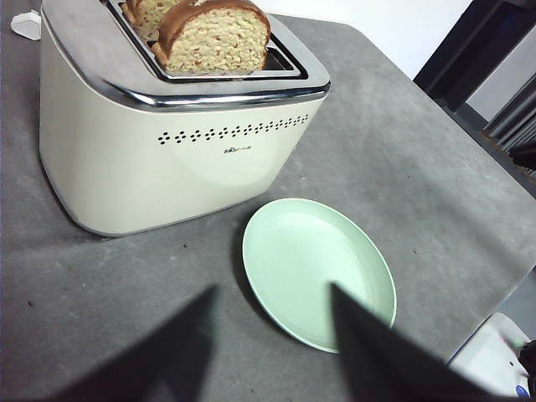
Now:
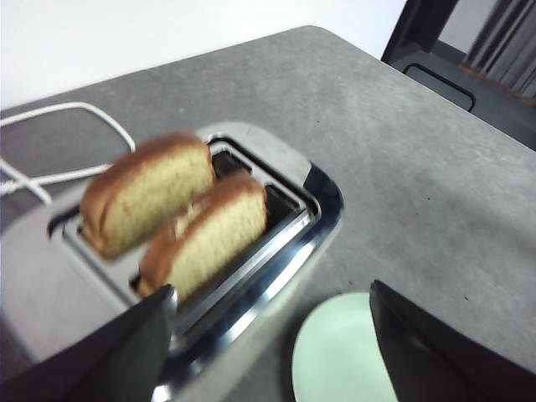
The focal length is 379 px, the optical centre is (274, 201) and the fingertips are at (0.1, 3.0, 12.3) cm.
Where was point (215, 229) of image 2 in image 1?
[224, 24]
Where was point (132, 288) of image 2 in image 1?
[148, 45]
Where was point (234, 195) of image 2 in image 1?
[246, 8]
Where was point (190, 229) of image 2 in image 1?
[206, 5]
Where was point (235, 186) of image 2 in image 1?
[249, 4]
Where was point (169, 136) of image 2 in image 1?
out of view
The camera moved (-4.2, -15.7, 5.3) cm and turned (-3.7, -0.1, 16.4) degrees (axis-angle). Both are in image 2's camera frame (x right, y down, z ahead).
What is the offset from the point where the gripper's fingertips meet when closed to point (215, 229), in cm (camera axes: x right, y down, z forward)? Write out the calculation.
In image 1: (224, 24)
Lens distortion: small
Corrected for the turn = (224, 24) rotated by (3.7, 0.1, -16.4) degrees = (170, 16)
Disparity in y = 16 - 229 = -213 px
Pixels from centre = 16 - 201 = -185 px
Depth = (focal length * move down - pixels from centre * move ahead) / disparity = (379 * (-15.7) - (-185) * 5.3) / (-213) = (-5950.3 - (-980.5)) / (-213) = -4969.8 / (-213) = 23.3 cm
Right of the camera = (x - centre x) * depth / focal length = (215 - 274) * 23.3 / 379 = -3.6 cm
Down from the camera = (y - centre y) * depth / focal length = (229 - 201) * 23.3 / 379 = 1.7 cm
Offset = (right, down, depth) - fingertips = (-3.6, 1.7, 23.3) - (0.1, 3.0, 12.3) = (-3.7, -1.3, 11.0) cm
Would the fingertips close on that exact spot? no
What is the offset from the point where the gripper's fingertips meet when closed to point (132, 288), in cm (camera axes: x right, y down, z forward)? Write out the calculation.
In image 1: (148, 45)
Lens distortion: small
Corrected for the turn = (148, 45) rotated by (3.7, 0.1, -16.4) degrees = (102, 60)
Disparity in y = 60 - 288 = -228 px
Pixels from centre = 60 - 201 = -141 px
Depth = (focal length * move down - pixels from centre * move ahead) / disparity = (379 * (-15.7) - (-141) * 5.3) / (-228) = (-5950.3 - (-747.3)) / (-228) = -5203 / (-228) = 22.8 cm
Right of the camera = (x - centre x) * depth / focal length = (132 - 274) * 22.8 / 379 = -8.5 cm
Down from the camera = (y - centre y) * depth / focal length = (288 - 201) * 22.8 / 379 = 5.2 cm
Offset = (right, down, depth) - fingertips = (-8.5, 5.2, 22.8) - (0.1, 3.0, 12.3) = (-8.6, 2.2, 10.5) cm
Would the fingertips close on that exact spot? no
